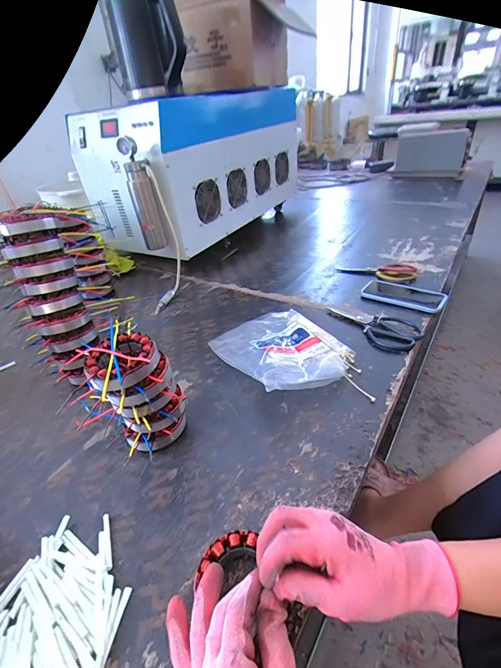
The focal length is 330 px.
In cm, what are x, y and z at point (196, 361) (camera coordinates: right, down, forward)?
(-10.5, 5.3, 63.2)

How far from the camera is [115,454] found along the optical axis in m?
0.47

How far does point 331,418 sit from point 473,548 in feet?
0.73

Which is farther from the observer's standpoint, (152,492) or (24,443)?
(24,443)

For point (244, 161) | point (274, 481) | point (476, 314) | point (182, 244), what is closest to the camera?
point (274, 481)

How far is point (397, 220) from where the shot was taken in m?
1.14

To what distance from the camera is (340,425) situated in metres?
0.47

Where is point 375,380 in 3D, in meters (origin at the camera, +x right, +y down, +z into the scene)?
(0.205, 0.076, 0.538)

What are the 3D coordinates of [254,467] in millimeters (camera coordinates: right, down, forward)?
(5, 177, 434)

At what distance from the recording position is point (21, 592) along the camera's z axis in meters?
0.33

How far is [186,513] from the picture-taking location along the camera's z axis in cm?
39.2

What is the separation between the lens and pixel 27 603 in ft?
1.05

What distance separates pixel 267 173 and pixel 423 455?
3.575 feet

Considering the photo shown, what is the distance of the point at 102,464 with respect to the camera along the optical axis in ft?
1.51

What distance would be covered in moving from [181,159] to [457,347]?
4.131ft

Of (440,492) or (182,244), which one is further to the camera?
(182,244)

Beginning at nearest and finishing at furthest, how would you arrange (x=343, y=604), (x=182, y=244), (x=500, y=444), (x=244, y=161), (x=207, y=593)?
1. (x=343, y=604)
2. (x=207, y=593)
3. (x=500, y=444)
4. (x=182, y=244)
5. (x=244, y=161)

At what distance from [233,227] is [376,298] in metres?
0.56

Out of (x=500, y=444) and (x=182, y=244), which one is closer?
(x=500, y=444)

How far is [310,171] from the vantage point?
189.1cm

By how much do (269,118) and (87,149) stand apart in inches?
30.05

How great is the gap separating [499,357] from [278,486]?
127.6 centimetres

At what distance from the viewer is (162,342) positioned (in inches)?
27.01
